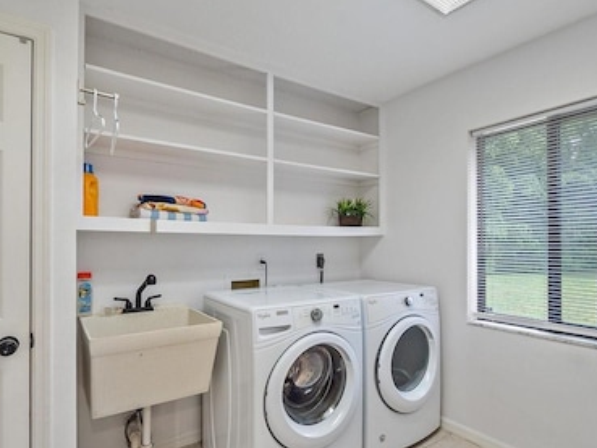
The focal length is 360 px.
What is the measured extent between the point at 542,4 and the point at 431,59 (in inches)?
25.0

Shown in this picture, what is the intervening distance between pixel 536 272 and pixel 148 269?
90.4 inches

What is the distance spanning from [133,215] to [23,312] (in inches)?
34.3

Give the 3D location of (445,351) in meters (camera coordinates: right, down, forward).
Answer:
(1.02, 0.89, 2.40)

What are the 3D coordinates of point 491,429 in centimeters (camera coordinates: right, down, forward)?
(120, 128, 211)

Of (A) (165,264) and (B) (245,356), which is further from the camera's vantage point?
(A) (165,264)

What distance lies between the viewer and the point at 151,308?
2108mm

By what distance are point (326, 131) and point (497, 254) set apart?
1.49 metres

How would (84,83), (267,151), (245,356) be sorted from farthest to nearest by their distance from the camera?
(267,151) > (84,83) > (245,356)

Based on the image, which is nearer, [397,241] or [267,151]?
[267,151]

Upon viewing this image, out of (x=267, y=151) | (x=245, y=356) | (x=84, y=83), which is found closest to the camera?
(x=245, y=356)

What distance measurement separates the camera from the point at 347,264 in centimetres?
306

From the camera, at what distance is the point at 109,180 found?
2119mm

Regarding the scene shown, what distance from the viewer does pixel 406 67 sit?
241 centimetres

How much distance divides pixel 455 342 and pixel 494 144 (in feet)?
4.29

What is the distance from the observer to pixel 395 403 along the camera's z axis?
6.70 feet

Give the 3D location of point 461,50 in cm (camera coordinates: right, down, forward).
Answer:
(98, -101, 221)

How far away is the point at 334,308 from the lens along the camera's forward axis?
1.89 metres

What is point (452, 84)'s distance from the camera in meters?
2.48

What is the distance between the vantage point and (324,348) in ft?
6.34

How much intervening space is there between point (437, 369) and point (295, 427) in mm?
1122

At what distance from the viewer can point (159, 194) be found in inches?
86.3
